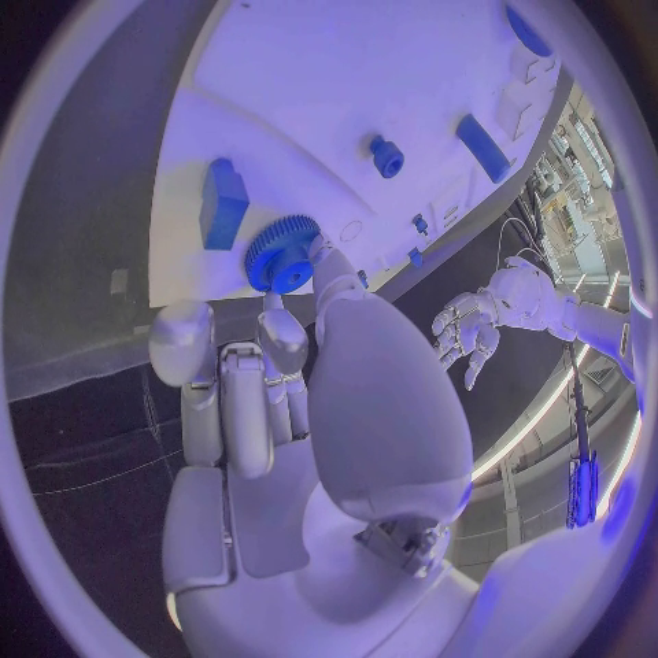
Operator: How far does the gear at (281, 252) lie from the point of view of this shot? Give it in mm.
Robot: 110 millimeters
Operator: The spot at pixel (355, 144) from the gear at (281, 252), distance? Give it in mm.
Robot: 65 millimeters
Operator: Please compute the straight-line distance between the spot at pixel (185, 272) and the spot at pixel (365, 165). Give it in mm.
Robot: 118 millimeters
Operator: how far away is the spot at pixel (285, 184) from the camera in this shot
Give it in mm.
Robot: 86 millimeters
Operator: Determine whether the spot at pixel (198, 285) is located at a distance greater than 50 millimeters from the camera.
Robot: yes
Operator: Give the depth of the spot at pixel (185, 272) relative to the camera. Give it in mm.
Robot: 97 millimeters
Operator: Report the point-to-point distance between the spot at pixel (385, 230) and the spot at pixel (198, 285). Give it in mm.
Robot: 188 millimeters
